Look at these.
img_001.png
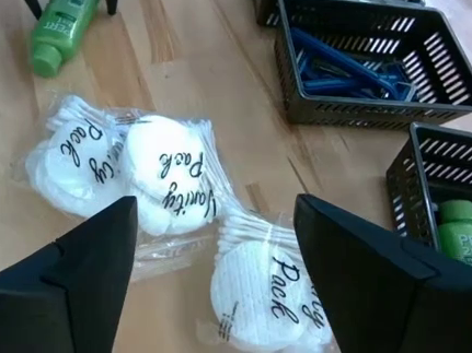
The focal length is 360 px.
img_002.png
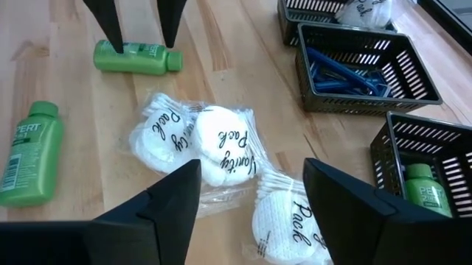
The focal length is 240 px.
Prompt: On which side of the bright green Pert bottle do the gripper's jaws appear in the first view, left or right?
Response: Left

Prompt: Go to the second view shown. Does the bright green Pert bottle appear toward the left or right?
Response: Right

